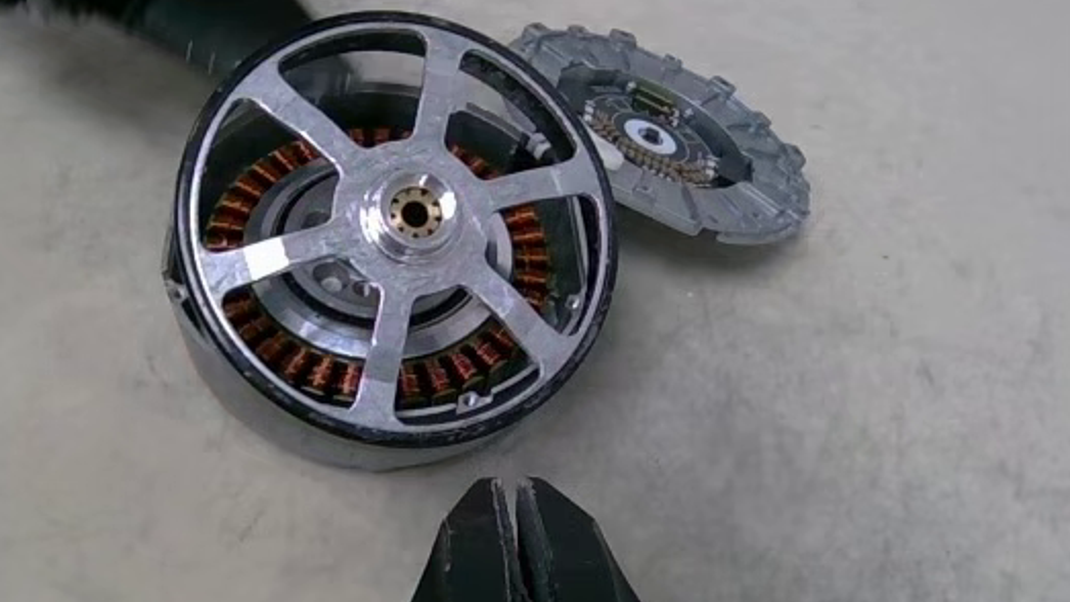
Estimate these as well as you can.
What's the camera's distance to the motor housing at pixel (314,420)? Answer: 15.4 centimeters
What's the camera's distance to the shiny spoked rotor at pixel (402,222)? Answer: 17.1 centimeters
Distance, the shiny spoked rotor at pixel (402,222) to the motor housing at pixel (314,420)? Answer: 4.8 centimeters
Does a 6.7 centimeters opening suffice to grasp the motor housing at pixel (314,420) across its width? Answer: no
